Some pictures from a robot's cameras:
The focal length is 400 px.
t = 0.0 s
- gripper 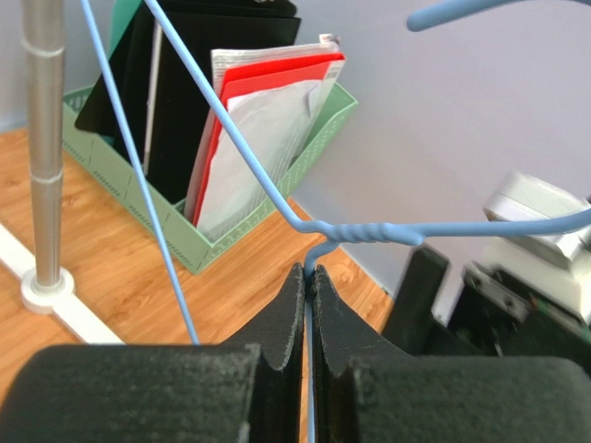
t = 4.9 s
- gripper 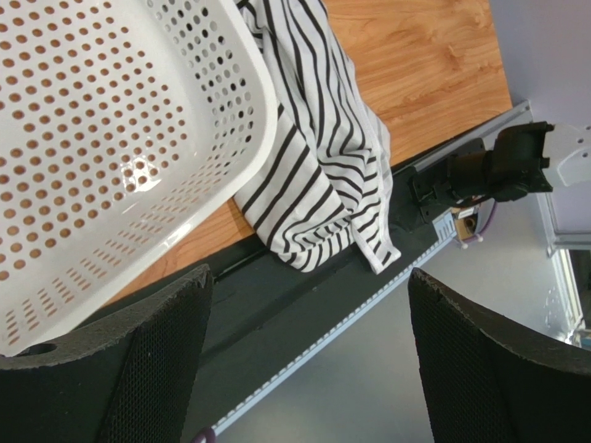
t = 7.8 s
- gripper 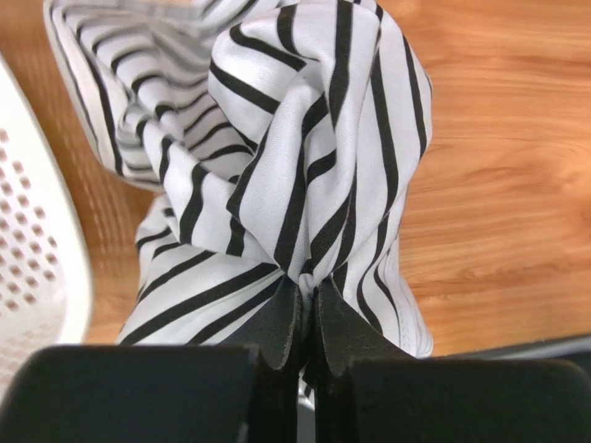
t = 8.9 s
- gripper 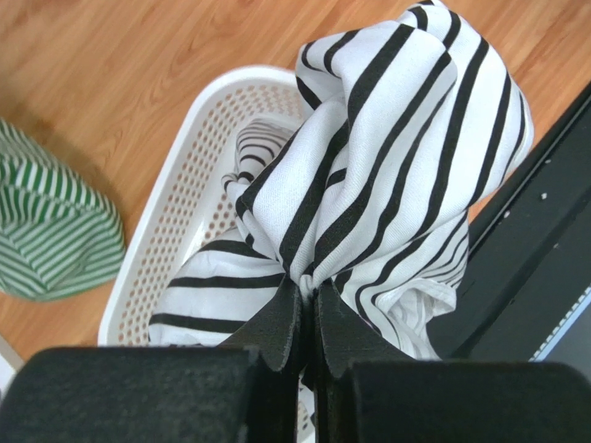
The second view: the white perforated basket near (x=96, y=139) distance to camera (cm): 32
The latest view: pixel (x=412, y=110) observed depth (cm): 12
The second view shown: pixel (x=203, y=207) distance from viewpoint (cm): 28
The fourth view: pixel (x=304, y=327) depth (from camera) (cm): 9
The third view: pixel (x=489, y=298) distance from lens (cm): 36
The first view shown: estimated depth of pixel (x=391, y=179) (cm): 72
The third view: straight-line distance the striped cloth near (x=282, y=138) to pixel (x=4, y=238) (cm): 25
